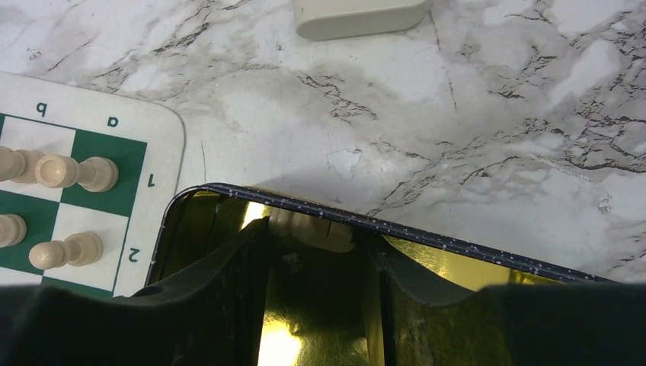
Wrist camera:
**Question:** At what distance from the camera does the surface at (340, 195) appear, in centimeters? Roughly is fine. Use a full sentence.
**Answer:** The range from the camera to the surface at (340, 195) is 16 cm.

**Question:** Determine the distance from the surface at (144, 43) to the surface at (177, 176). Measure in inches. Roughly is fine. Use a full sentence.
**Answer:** The distance separating the surface at (144, 43) and the surface at (177, 176) is roughly 3 in.

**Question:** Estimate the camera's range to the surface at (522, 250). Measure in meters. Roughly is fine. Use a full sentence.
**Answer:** Seen from the camera, the surface at (522, 250) lies at a depth of 0.16 m.

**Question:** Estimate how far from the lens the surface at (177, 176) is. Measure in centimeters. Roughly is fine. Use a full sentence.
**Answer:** The distance from the camera to the surface at (177, 176) is 16 cm.

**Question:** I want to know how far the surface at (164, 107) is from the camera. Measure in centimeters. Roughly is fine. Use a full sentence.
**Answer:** Relative to the camera, the surface at (164, 107) sits at a depth of 16 cm.

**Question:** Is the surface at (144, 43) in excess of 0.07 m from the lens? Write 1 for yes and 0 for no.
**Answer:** 1

